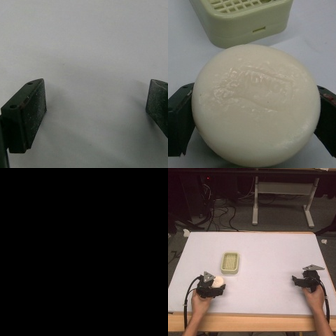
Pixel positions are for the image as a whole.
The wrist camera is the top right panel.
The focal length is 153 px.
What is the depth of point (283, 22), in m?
0.145
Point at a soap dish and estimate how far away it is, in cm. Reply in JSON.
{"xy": [241, 17], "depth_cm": 12.2}
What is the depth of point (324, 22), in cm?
16.0
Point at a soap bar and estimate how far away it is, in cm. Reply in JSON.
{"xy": [255, 105], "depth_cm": 6.7}
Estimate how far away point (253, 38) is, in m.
0.143
